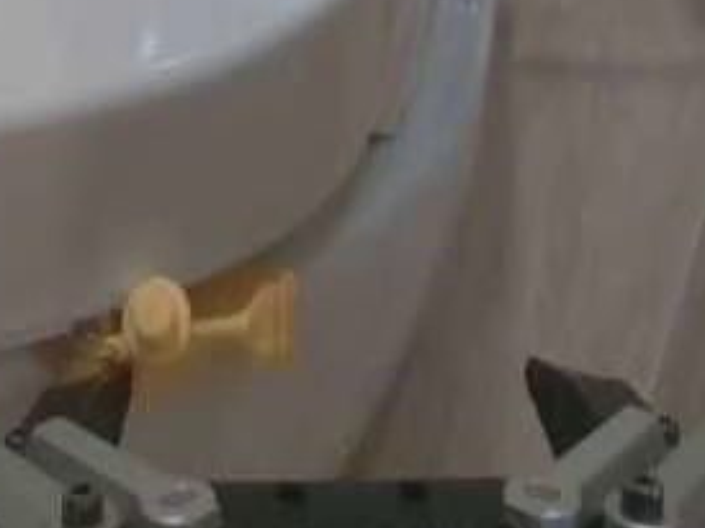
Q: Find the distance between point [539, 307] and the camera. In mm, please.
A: ~828 mm
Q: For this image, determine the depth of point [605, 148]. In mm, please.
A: ~779 mm
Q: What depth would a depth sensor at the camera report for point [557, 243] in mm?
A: ~816 mm
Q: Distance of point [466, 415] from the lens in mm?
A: ~851 mm
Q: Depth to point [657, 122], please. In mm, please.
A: ~759 mm
